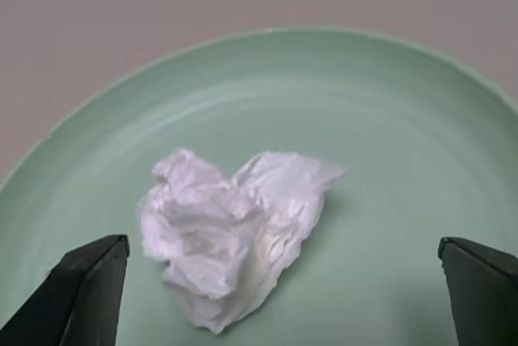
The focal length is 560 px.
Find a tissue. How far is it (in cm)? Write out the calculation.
Position in the image: (223, 233)
Opposite edges: (157, 185), (294, 261)
Span in pixels = √((294 - 157)² + (261 - 185)²) = 157 px
Physical span ≈ 4.8 cm
Distance = focal length × physical span / span in pixels = 560 × 4.8 / 157 = 17.1 cm
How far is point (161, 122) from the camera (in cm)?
23.2
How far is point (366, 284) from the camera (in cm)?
17.1
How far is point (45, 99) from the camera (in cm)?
28.8
